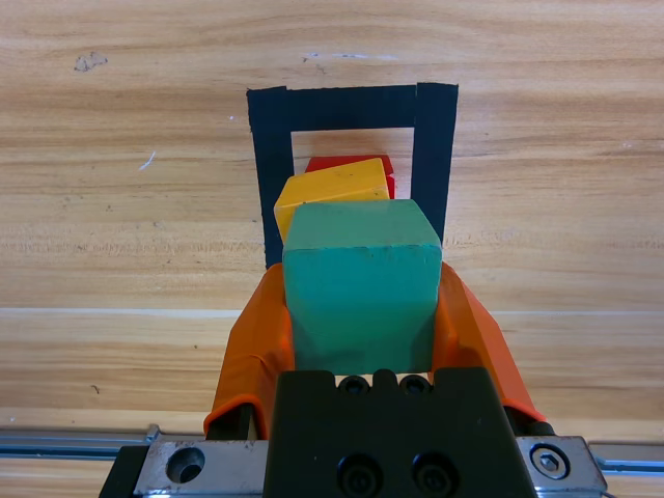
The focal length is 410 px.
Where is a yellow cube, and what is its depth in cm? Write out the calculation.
Pixel: (327, 188)
Endpoints: (275, 214), (384, 169)
Size in the image = √((384 - 275)² + (214 - 169)²) = 118 px
Physical size ≈ 4.8 cm
Distance = focal length × physical size / size in the image = 410 × 4.8 / 118 = 16.7 cm
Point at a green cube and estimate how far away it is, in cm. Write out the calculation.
Pixel: (359, 286)
Endpoints: (285, 288), (439, 285)
Size in the image = √((439 - 285)² + (288 - 285)²) = 154 px
Physical size ≈ 4.2 cm
Distance = focal length × physical size / size in the image = 410 × 4.2 / 154 = 11.2 cm
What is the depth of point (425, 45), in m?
0.187
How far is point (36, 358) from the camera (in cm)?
28.7
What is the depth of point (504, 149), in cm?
20.6
